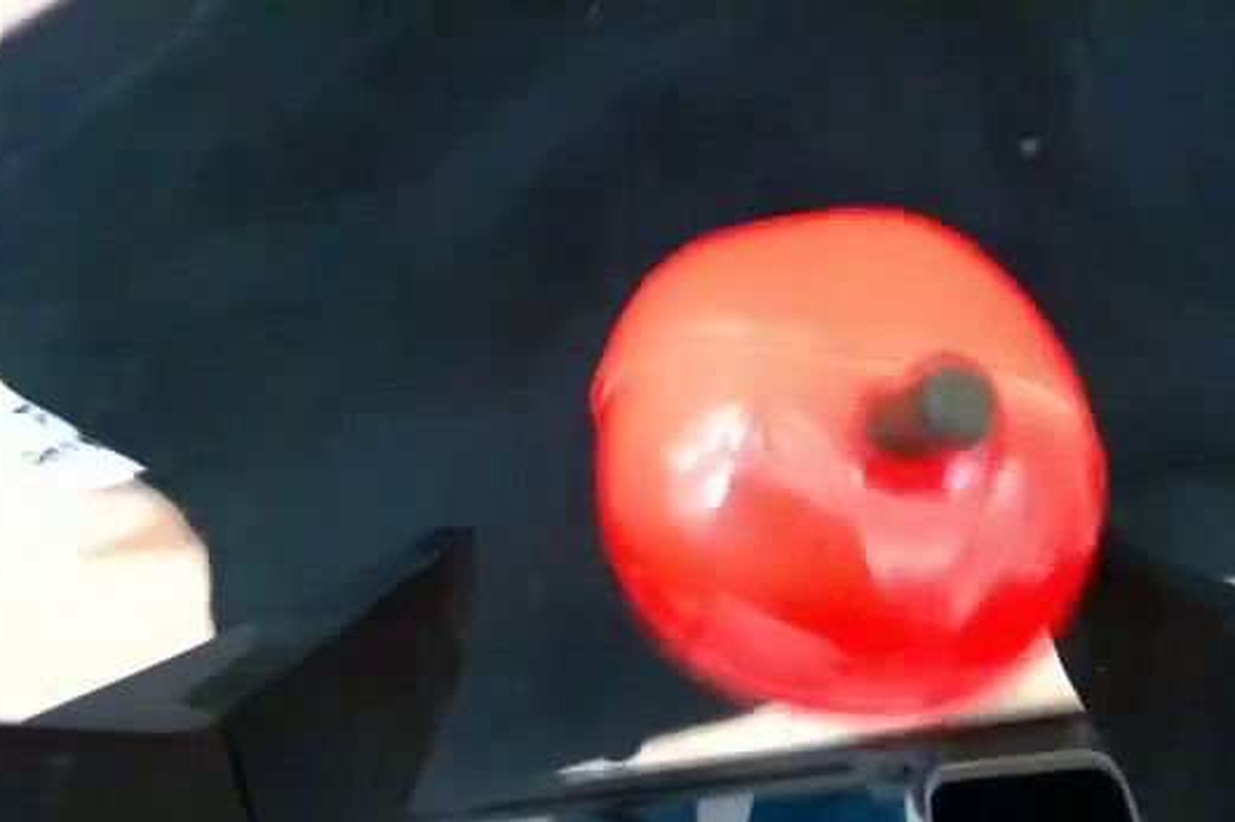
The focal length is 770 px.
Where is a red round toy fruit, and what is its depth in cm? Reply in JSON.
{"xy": [853, 470], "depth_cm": 7.1}
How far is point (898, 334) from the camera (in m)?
0.07
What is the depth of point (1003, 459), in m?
0.07
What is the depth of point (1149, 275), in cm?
9.1
